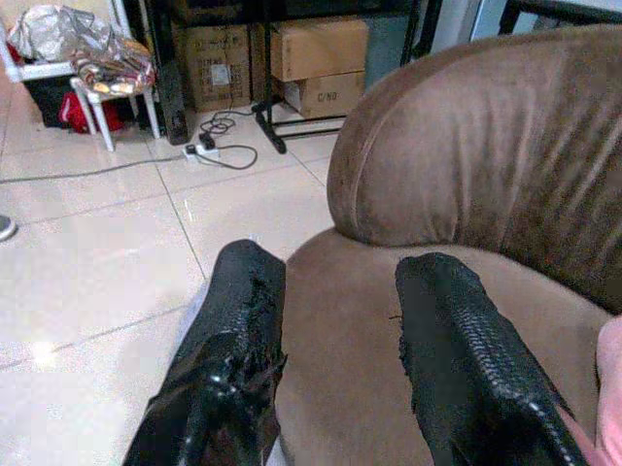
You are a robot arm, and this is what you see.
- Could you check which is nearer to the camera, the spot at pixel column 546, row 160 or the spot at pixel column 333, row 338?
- the spot at pixel column 333, row 338
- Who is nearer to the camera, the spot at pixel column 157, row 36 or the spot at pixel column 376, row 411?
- the spot at pixel column 376, row 411
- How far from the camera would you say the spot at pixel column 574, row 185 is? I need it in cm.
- ~60.6 centimetres
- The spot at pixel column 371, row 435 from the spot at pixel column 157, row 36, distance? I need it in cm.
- ~155.4 centimetres
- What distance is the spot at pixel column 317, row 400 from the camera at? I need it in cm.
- ~47.2 centimetres
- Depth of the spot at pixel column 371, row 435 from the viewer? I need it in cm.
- ~43.3 centimetres
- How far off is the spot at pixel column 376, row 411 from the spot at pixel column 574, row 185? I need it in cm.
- ~45.7 centimetres
